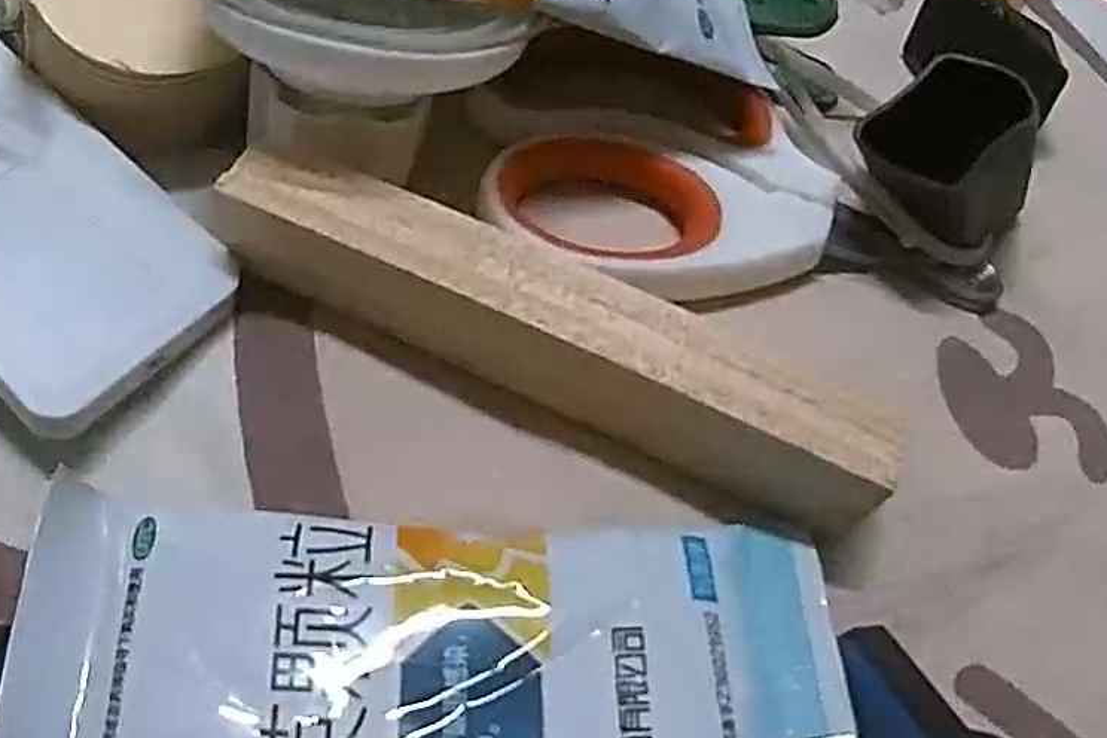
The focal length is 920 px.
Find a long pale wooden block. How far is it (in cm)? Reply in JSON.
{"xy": [487, 302], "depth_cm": 11.1}
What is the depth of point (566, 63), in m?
0.148
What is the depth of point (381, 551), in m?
0.096
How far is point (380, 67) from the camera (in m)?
0.115
